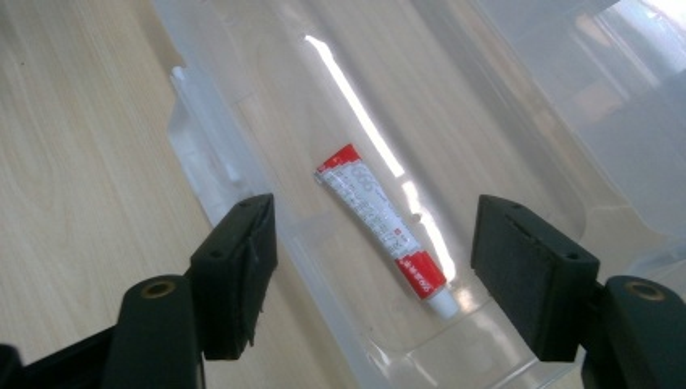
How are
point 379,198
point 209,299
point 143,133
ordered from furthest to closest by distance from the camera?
point 143,133 → point 379,198 → point 209,299

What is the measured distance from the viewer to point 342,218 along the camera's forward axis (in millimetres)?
245

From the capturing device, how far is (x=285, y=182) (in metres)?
0.250

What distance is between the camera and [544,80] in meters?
0.264

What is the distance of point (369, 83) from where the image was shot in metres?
0.264

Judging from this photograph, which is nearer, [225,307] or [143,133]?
[225,307]

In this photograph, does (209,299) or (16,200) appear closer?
(209,299)

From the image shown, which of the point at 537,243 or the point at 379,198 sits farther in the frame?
the point at 379,198

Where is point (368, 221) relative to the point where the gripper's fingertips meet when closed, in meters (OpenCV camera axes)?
(0.008, 0.011, 0.115)

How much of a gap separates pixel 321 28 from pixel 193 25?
3.96 inches

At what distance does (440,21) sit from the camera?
0.896 feet

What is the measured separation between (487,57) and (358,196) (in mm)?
150

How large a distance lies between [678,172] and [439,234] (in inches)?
7.07

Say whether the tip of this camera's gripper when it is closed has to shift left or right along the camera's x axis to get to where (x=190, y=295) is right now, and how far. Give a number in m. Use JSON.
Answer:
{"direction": "left", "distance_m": 0.036}

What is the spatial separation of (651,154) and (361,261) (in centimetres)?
22.4

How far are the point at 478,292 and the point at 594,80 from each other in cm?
18.4

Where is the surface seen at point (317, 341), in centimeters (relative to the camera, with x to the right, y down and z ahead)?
(-1.6, 9.6, 23.0)

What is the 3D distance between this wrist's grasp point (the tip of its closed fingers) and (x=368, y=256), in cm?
13.3

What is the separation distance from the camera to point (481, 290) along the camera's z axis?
0.235 metres

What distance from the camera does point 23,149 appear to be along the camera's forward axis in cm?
25.6

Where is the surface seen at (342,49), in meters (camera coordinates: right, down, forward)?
(0.000, -0.111, 0.269)

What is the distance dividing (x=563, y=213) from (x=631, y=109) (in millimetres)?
98

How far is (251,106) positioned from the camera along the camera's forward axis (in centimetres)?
26.1

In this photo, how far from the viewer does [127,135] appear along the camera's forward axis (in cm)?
25.8

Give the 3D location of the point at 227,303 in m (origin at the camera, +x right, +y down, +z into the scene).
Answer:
(-0.022, 0.021, 0.068)

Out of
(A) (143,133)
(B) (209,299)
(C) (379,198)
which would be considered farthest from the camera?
(A) (143,133)

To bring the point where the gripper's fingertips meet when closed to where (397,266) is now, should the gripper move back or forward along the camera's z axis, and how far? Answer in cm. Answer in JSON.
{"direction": "forward", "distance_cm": 12.5}
